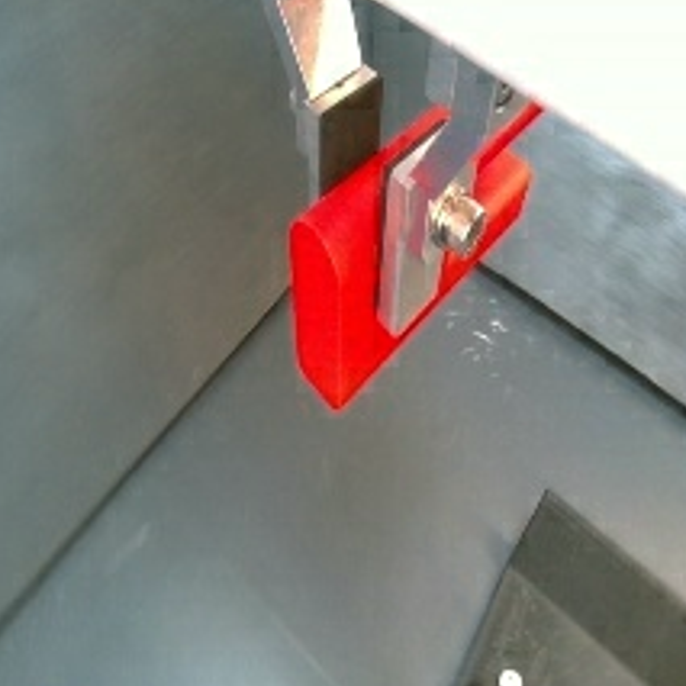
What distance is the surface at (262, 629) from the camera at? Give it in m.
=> Around 0.276 m.
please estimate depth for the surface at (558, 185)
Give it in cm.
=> Around 37.1 cm.
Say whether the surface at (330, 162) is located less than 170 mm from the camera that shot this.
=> Yes.
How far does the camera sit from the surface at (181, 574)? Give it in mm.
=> Around 287 mm.
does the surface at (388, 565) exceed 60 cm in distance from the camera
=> No.
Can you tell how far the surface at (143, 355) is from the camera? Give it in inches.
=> Around 12.3 in.
